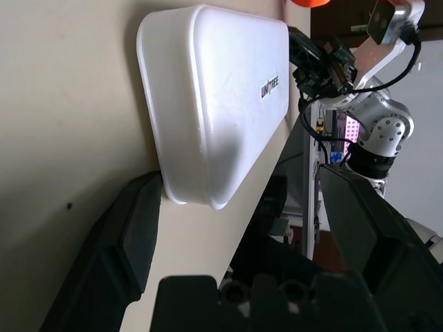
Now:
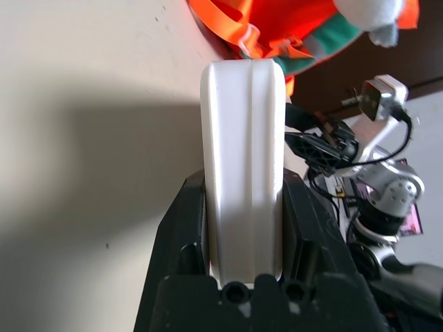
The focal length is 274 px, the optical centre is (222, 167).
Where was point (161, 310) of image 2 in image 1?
on the gripper
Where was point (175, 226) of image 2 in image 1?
on the gripper
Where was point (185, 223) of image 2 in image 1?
on the gripper
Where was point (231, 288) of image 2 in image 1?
on the gripper
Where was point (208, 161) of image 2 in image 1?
moved
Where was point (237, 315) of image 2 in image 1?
on the gripper
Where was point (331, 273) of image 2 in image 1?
on the gripper
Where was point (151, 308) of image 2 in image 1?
on the gripper
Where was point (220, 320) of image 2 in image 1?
on the gripper
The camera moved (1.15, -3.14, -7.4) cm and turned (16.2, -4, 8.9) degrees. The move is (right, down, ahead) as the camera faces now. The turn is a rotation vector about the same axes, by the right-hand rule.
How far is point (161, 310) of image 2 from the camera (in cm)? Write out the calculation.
Match in image 1: it moves with the camera, so can't triangulate
Depth ~ 5.8 cm
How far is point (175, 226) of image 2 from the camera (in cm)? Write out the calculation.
Match in image 1: it moves with the camera, so can't triangulate
Depth ~ 8.3 cm
